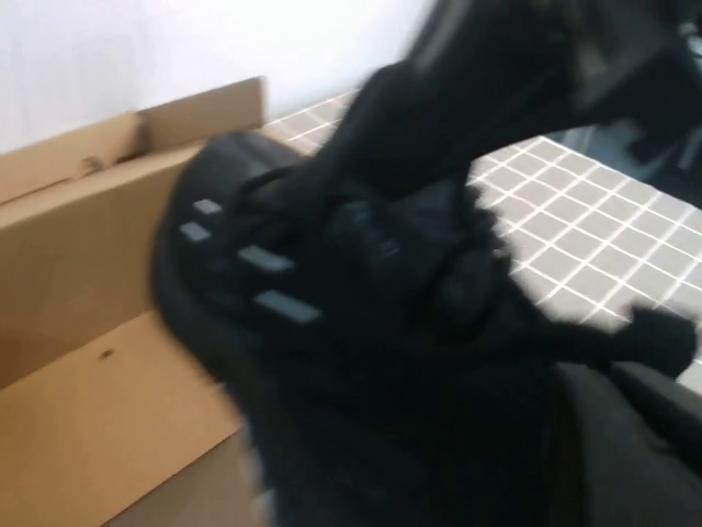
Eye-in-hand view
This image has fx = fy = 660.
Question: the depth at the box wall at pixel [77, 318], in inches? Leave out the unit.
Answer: 18.5

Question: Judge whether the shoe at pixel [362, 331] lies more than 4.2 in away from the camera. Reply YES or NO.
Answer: YES

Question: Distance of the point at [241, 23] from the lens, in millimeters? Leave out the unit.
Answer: 719

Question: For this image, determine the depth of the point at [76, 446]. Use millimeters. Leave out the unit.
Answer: 425

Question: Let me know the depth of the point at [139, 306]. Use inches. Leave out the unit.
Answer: 20.3

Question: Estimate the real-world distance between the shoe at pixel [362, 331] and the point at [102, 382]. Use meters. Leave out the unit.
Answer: 0.323

